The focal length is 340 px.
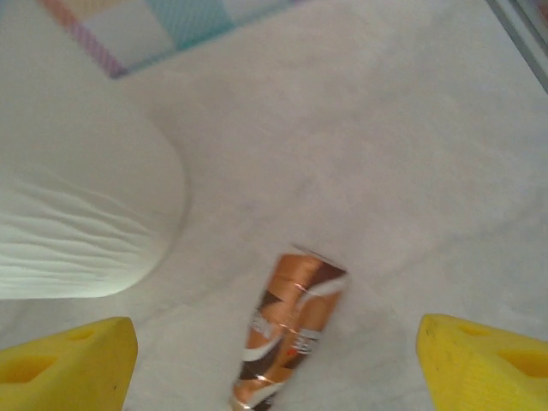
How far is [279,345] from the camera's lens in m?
0.260

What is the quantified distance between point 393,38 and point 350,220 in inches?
8.69

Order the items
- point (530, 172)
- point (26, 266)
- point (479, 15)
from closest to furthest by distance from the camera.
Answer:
point (26, 266)
point (530, 172)
point (479, 15)

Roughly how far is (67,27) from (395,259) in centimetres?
47.9

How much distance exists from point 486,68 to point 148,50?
0.427m

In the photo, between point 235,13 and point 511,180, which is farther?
point 235,13

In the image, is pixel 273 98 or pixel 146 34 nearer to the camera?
pixel 273 98

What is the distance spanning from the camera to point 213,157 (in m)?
0.398

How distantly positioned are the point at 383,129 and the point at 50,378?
0.350m

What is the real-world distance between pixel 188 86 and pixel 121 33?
0.388 ft

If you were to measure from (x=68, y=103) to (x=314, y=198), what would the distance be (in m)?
0.229

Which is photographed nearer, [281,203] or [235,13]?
[281,203]

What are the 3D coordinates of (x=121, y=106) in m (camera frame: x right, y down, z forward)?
(-0.129, -0.086, 0.289)

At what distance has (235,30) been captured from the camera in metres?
0.457

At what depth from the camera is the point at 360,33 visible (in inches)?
15.61

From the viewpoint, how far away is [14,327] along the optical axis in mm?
399

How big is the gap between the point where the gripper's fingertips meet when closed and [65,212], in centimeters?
20.7

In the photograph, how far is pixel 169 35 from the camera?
1.528 feet

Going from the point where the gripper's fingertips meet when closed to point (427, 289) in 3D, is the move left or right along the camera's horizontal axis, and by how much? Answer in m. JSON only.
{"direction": "right", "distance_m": 0.137}

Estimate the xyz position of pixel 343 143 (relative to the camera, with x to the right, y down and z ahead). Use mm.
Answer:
(79, -68, 359)

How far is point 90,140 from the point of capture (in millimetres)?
247

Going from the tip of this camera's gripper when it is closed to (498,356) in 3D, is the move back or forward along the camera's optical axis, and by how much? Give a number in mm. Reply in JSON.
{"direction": "back", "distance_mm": 26}

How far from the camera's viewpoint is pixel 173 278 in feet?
1.191

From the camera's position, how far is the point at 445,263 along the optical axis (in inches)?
11.71

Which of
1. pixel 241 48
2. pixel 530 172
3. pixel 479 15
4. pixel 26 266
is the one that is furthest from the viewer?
pixel 241 48

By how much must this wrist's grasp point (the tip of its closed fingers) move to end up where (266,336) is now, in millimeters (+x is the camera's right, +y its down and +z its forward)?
(-4, 68, 172)

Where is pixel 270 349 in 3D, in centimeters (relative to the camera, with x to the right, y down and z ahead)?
(0.0, 11.2, 26.2)
